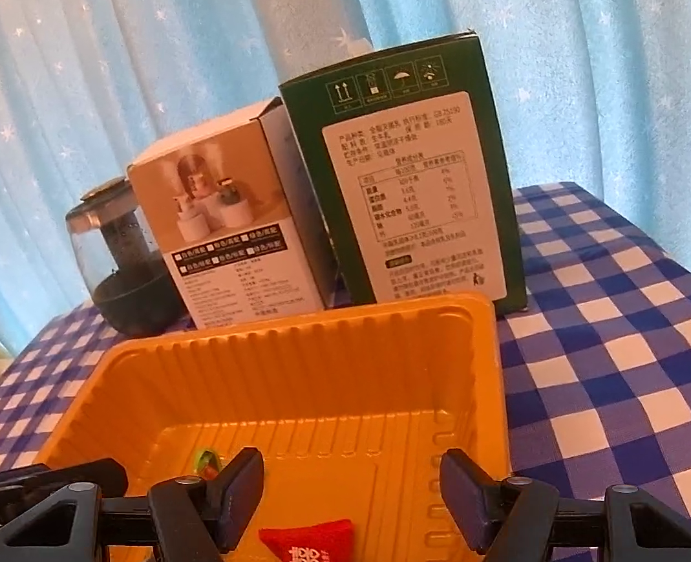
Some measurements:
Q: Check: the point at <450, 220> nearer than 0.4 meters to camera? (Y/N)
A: Y
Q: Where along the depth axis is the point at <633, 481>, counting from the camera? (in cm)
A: 20 centimeters
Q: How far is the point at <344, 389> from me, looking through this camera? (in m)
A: 0.29 meters
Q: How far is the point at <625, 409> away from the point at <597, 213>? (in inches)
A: 11 inches
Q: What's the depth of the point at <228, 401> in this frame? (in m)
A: 0.31 meters
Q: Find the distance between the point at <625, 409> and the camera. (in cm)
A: 23 centimeters
